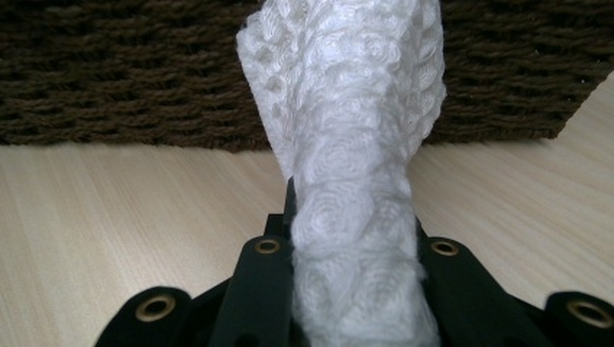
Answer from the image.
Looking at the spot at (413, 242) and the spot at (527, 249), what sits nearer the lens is the spot at (413, 242).
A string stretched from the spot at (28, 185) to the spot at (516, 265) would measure 27.3 cm.
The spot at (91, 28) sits 12.9 cm from the camera.
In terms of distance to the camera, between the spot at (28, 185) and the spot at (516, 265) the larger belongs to the spot at (28, 185).
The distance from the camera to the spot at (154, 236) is 16.7 cm.
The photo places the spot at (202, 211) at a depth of 17.3 cm.
